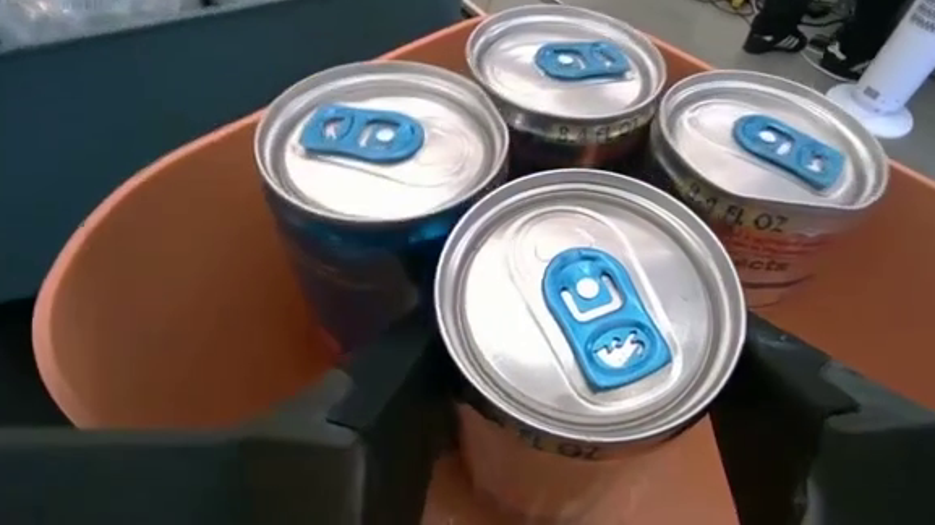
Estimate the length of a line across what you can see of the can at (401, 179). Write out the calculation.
True size ≈ 4.9 cm
Edges: (282, 235), (505, 131)
Size in pixels = √((505 - 282)² + (235 - 131)²) = 246 px
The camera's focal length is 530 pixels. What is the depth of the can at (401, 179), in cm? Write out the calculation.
Distance from the camera = focal length · true size / size in pixels = 530 · 4.9 / 246 = 10.6 cm
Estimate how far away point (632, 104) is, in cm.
12.7
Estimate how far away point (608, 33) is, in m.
0.147
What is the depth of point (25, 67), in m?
0.152
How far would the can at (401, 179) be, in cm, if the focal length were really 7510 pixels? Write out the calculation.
Distance from the camera = focal length · true size / size in pixels = 7510 · 4.9 / 246 = 149.6 cm
